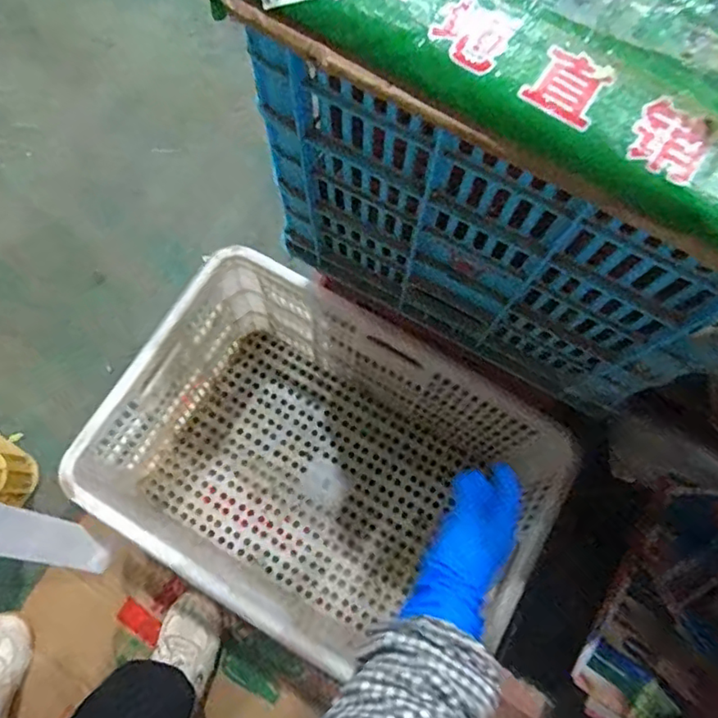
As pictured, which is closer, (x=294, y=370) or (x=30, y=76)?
(x=294, y=370)

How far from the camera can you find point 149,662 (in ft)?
3.192

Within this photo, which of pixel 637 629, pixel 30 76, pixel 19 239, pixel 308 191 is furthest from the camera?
pixel 30 76

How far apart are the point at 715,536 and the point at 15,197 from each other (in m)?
1.401

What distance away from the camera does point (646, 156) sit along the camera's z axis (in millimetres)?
322

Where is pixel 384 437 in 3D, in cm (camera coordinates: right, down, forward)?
(4.9, 14.8, 111.9)

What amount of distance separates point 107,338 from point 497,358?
0.795 metres

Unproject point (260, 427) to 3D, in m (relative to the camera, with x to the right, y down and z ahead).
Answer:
(-0.184, 0.128, 1.103)

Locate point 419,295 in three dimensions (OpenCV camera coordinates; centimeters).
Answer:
(7.0, -7.4, 68.9)

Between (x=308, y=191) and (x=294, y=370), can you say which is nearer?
(x=308, y=191)

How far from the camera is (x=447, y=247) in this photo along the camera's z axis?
55.5 centimetres

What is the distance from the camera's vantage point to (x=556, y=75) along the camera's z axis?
330mm

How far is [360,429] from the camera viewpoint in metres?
1.122

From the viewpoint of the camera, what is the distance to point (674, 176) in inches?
12.54

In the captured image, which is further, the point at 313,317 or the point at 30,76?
the point at 30,76

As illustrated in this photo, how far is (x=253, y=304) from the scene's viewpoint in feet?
3.521

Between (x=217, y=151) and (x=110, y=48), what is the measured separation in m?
0.441

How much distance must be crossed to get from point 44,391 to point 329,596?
0.675 m

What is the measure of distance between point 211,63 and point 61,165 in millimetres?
423

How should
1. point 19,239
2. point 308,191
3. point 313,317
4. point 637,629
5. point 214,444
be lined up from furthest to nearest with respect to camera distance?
point 19,239 → point 214,444 → point 313,317 → point 637,629 → point 308,191

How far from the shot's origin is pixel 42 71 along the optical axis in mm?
1366

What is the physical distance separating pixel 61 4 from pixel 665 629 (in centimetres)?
176.1

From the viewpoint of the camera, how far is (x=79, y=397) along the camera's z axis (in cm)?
115.2
